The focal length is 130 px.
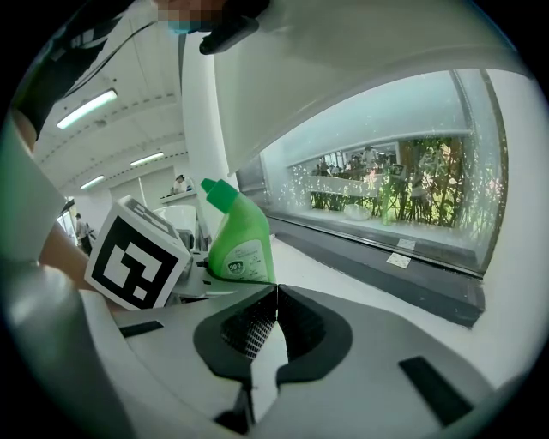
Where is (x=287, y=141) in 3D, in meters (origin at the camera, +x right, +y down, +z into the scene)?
(0.068, -0.427, 0.652)

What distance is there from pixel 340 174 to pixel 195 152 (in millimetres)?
676

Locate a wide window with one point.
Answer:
[386,181]

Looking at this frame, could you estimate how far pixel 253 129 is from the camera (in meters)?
0.260

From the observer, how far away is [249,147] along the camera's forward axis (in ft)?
1.005

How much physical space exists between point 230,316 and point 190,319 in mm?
21

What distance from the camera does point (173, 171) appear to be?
14.170ft

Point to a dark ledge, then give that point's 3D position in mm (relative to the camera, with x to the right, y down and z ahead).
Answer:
(377, 258), at (212, 82, 222)

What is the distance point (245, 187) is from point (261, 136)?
0.971m

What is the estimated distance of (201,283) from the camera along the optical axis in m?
0.110

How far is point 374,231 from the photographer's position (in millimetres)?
328

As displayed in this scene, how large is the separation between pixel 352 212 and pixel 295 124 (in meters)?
0.431

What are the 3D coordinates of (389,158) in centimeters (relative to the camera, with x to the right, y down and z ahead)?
(33.9, -18.3, 29.2)

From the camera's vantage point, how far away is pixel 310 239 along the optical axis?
0.381 m

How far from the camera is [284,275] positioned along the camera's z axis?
0.327m

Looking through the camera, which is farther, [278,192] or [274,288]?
[278,192]

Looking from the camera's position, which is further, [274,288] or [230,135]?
[230,135]

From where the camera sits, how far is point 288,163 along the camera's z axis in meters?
0.702

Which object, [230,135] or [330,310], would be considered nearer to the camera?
[330,310]
